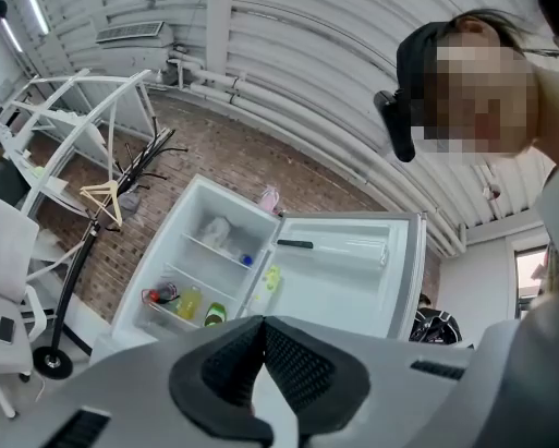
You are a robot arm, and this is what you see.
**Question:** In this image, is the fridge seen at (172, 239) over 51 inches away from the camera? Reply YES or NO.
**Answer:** NO

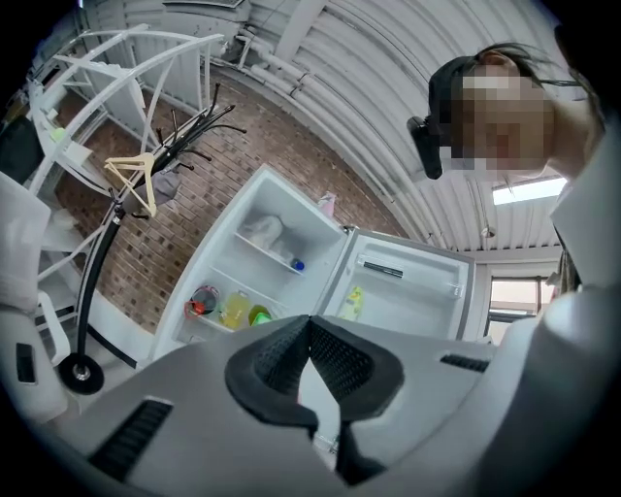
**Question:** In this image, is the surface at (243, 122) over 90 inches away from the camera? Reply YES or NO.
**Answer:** NO

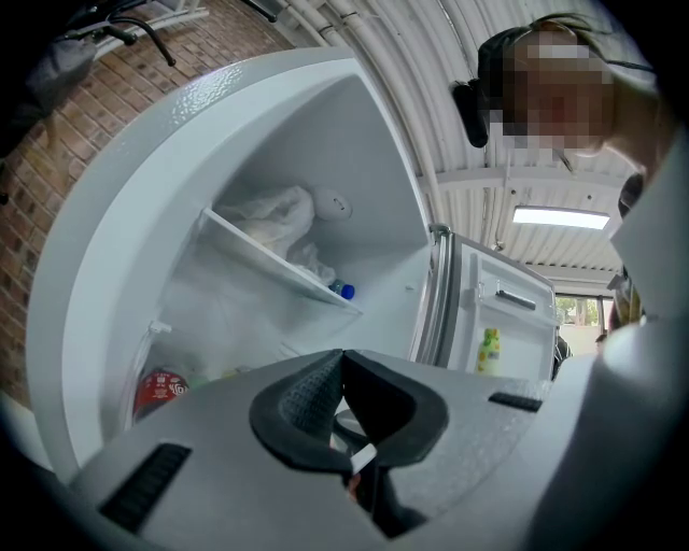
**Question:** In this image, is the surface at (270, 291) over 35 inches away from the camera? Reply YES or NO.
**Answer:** NO

